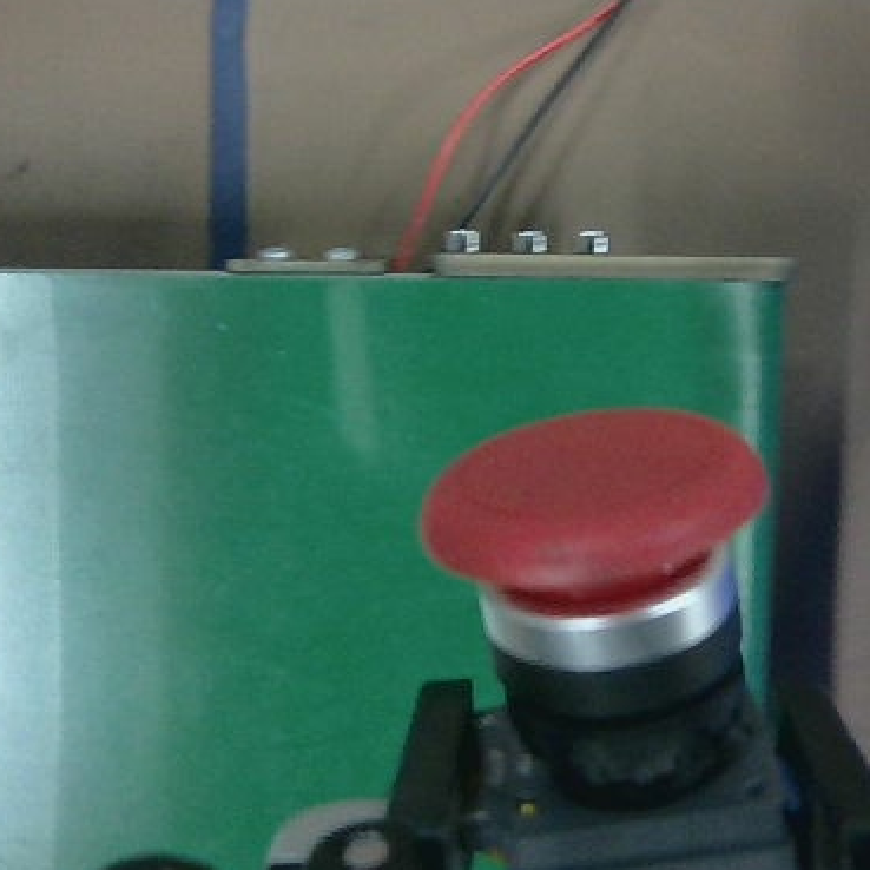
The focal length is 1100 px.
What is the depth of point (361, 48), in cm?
29.6
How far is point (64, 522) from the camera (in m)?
0.239
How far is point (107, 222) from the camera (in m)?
0.298
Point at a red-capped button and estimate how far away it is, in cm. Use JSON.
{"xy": [585, 512], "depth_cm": 13.0}
